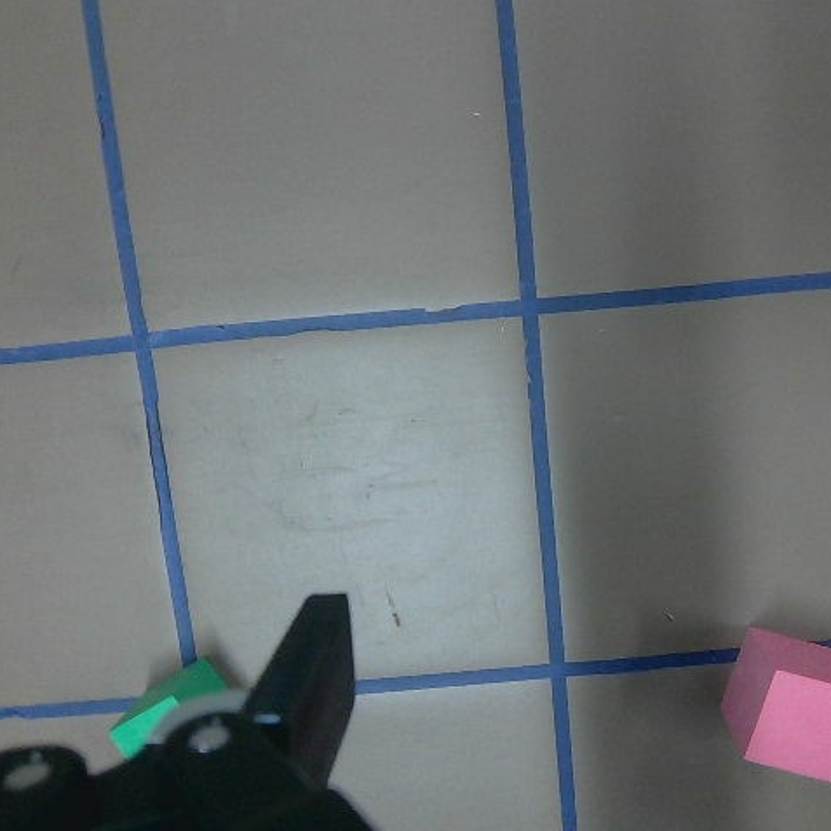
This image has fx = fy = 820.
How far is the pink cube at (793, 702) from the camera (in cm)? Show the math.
Actual size: about 8.0 cm
Endpoints: (775, 768), (810, 643)
Size in pixels = sqrt((810 - 775)^2 + (768 - 643)^2) = 130 px
Depth = focal length * actual size / size in pixels = 820 * 8.0 / 130 = 50.5 cm
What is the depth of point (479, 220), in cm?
49.6
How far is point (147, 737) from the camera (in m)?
0.497
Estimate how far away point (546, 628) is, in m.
0.537
